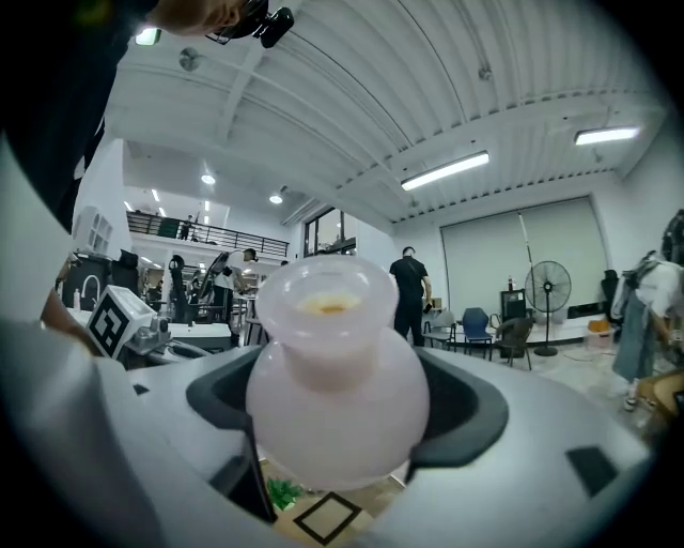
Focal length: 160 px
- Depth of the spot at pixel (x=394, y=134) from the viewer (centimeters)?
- 149.0 centimeters
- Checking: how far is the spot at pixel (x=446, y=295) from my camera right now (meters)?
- 2.974 meters
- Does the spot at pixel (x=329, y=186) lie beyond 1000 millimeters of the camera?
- yes
